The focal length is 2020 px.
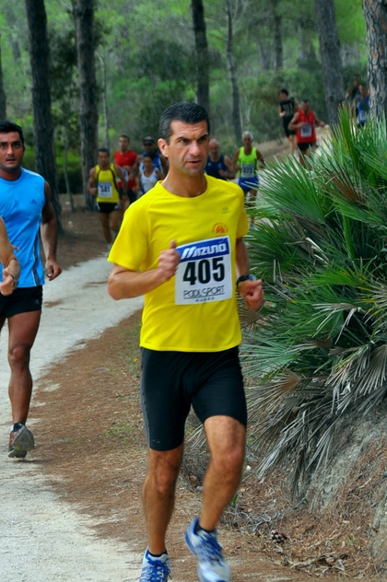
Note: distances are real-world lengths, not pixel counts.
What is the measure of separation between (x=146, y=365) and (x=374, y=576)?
1813 millimetres

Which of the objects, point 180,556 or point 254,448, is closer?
point 180,556

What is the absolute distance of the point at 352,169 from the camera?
519 inches

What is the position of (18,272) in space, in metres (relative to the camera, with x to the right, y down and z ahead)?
(-1.08, -0.12, 12.54)

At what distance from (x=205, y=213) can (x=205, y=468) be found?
605 cm

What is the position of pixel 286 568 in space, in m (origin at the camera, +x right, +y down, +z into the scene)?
(0.46, 1.37, 9.98)

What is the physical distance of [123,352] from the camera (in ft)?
75.0

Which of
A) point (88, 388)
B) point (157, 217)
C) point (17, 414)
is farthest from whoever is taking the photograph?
point (88, 388)

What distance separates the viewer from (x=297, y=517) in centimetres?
1220

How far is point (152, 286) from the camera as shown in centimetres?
800

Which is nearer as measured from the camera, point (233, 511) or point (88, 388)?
point (233, 511)

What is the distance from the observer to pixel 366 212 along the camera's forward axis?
1253 centimetres

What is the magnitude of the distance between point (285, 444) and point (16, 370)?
2.46 metres

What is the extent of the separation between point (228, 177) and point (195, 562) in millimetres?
27055

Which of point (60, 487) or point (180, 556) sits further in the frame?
point (60, 487)

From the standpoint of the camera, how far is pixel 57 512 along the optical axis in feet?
38.8

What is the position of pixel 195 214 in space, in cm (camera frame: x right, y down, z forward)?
(1, -32, 837)

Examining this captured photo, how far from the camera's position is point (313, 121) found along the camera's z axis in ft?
150

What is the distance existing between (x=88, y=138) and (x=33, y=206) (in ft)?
121

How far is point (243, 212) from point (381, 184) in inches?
169

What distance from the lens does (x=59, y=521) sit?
1146 centimetres

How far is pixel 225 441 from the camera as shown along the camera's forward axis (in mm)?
8245

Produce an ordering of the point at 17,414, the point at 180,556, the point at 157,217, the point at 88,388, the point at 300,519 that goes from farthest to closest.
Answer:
the point at 88,388 > the point at 17,414 > the point at 300,519 > the point at 180,556 > the point at 157,217
